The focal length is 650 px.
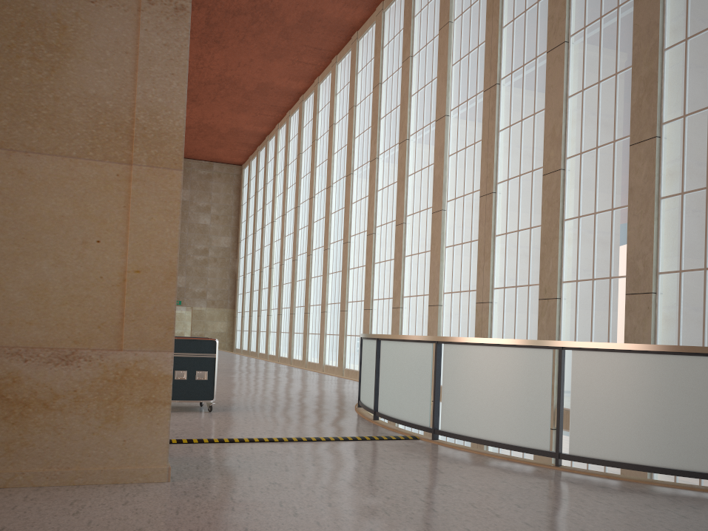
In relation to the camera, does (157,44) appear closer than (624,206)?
Yes

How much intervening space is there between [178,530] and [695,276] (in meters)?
12.1

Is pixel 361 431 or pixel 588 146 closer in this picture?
pixel 361 431

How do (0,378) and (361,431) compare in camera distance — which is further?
(361,431)

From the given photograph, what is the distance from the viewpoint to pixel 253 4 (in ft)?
106

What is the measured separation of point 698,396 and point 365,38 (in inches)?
1138

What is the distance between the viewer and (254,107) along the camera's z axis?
46.7m

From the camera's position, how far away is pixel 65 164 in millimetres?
7129

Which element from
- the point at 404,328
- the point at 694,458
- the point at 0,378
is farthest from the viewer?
the point at 404,328

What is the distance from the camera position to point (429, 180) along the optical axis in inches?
1012

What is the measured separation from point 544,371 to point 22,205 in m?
6.98

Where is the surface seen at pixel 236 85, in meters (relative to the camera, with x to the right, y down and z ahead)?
(-7.52, -11.45, 42.67)

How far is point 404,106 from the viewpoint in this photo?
28.2 m

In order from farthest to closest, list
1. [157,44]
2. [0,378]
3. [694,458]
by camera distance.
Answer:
[694,458]
[157,44]
[0,378]

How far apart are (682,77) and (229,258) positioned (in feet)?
167

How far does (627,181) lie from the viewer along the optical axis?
15.8 metres

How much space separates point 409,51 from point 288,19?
8.53 meters

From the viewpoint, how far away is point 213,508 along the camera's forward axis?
6.15 meters

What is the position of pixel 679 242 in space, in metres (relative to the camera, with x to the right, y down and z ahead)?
(6.99, -0.48, 14.22)

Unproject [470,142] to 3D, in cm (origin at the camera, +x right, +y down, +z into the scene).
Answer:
(400, -423, 2301)

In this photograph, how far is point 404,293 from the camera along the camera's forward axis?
27.0 metres

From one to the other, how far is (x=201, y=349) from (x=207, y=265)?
48.7 metres

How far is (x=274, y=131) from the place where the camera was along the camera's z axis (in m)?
51.0
